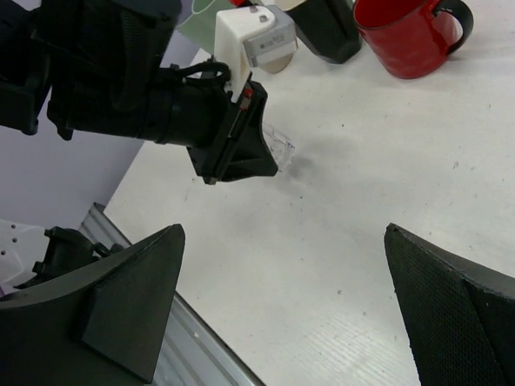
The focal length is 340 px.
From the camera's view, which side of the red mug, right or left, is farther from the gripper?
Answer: Right.
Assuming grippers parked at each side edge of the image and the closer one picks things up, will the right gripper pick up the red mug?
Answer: Yes.
